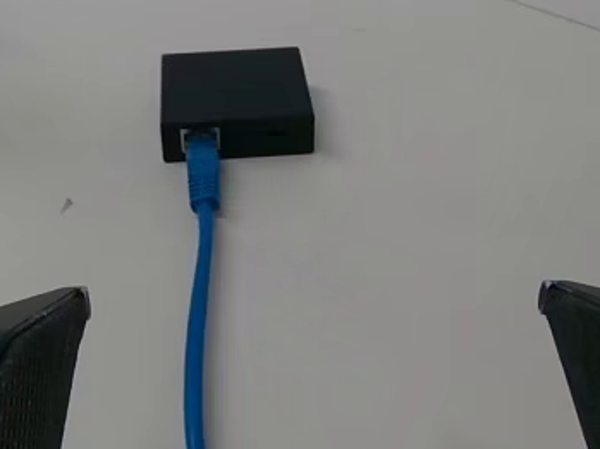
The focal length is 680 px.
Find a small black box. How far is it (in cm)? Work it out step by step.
Pixel: (250, 95)
Edges: (163, 108), (310, 100)
Apparent size = sqrt((310 - 163)^2 + (108 - 100)^2) = 147 px
Actual size: about 5.3 cm
Distance from the camera = focal length * actual size / apparent size = 680 * 5.3 / 147 = 24.5 cm
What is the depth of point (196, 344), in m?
0.187
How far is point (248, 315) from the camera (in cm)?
20.0
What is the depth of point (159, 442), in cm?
16.9
